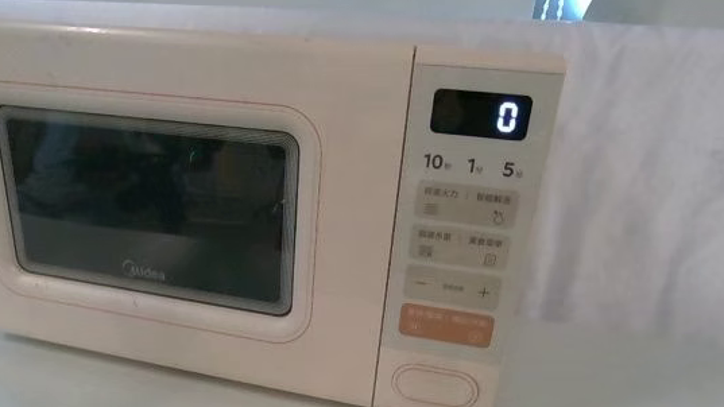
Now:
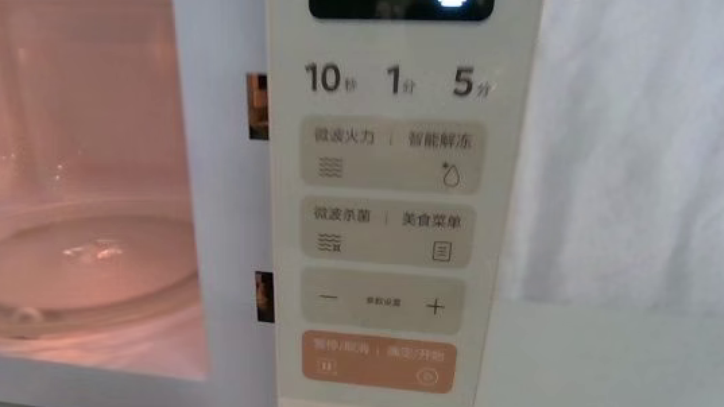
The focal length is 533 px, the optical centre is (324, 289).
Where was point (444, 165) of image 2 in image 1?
[495, 212]
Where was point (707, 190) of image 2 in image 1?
[689, 245]
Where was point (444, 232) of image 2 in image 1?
[492, 249]
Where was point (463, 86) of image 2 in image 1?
[508, 172]
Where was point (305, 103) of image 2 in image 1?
[421, 173]
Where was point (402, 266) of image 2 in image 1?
[466, 267]
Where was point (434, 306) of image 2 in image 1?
[483, 292]
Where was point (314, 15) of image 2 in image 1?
[432, 130]
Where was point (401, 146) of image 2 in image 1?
[472, 200]
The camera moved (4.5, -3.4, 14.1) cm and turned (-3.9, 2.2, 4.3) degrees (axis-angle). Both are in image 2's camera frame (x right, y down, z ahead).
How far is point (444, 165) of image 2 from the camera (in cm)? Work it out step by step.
In image 1: (495, 212)
Lens distortion: small
Corrected for the turn = (495, 212) rotated by (3.9, -2.2, -4.3) degrees = (467, 164)
Disparity in x = 467 - 444 = 23 px
Pixels from centre = 467 - 324 = 143 px
Depth = (focal length * move right - pixels from centre * move ahead) / disparity = (533 * 4.5 - 143 * 14.1) / 23 = (2398.5 - 2016.3) / 23 = 382.2 / 23 = 16.6 cm
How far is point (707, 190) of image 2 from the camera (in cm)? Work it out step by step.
In image 1: (689, 245)
Lens distortion: small
Corrected for the turn = (689, 245) rotated by (3.9, -2.2, -4.3) degrees = (657, 184)
Disparity in x = 657 - 707 = -50 px
Pixels from centre = 657 - 324 = 333 px
Depth = (focal length * move right - pixels from centre * move ahead) / disparity = (533 * 4.5 - 333 * 14.1) / (-50) = (2398.5 - 4695.3) / (-50) = -2296.8 / (-50) = 45.9 cm
